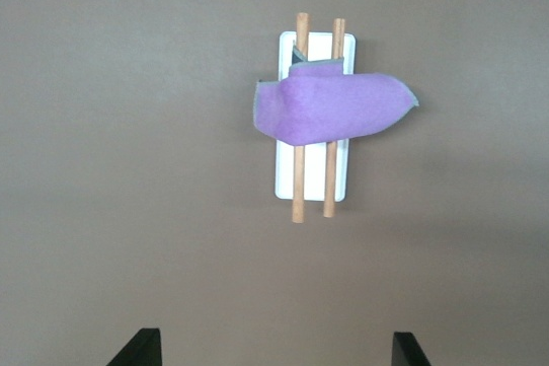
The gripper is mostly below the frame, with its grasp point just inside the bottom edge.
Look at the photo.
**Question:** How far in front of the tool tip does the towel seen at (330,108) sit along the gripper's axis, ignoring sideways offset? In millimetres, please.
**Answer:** Approx. 300 mm.

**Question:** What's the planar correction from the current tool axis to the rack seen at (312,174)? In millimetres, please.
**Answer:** 23 mm to the right, 70 mm up.

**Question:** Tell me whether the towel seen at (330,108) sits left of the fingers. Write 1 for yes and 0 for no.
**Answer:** 0

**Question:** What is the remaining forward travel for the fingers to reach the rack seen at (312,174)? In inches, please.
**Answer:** Approx. 16.3 in.

